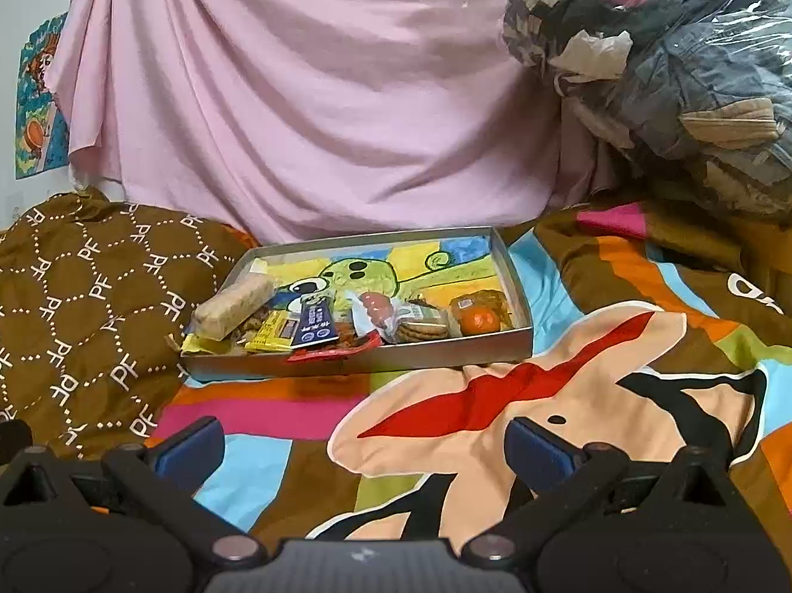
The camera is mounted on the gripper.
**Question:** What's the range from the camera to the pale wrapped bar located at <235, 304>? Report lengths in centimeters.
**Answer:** ~44.8 centimeters

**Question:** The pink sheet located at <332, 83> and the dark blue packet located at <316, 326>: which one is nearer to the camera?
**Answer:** the dark blue packet

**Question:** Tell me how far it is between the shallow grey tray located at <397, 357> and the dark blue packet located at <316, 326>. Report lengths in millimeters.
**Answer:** ~86 millimeters

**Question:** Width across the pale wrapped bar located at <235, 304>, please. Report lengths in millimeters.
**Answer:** ~42 millimeters

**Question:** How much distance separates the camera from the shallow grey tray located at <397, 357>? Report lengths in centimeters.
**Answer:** ~39.2 centimeters

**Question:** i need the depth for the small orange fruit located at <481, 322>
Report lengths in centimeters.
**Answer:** ~37.6 centimeters

